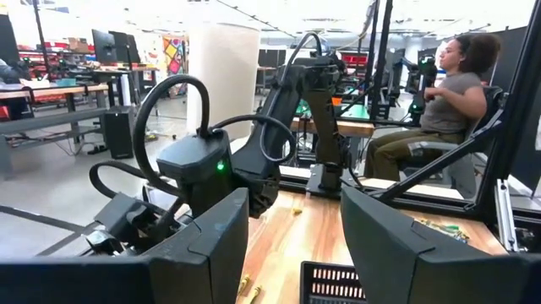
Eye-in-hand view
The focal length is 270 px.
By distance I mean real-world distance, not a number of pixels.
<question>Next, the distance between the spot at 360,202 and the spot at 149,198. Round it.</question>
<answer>About 53cm.</answer>
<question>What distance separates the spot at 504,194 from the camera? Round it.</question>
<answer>About 59cm.</answer>
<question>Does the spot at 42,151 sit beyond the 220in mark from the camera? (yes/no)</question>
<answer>No.</answer>
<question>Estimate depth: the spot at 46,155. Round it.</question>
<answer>About 326cm.</answer>
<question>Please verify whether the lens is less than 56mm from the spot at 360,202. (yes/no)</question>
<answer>No.</answer>
